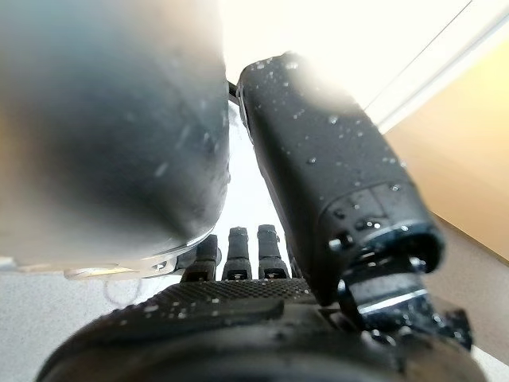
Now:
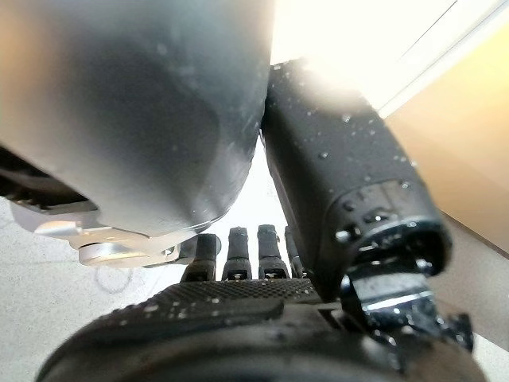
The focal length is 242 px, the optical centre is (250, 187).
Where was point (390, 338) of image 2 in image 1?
on the gripper
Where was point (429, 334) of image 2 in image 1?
on the gripper
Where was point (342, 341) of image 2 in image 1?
on the gripper
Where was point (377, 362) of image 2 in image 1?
on the gripper
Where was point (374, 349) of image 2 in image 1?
on the gripper
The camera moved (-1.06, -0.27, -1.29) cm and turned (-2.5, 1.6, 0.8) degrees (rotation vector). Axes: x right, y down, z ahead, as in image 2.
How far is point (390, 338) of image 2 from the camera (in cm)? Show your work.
In image 1: it moves with the camera, so can't triangulate
Depth ≈ 4.5 cm
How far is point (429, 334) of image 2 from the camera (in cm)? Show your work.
In image 1: it moves with the camera, so can't triangulate
Depth ≈ 4.5 cm
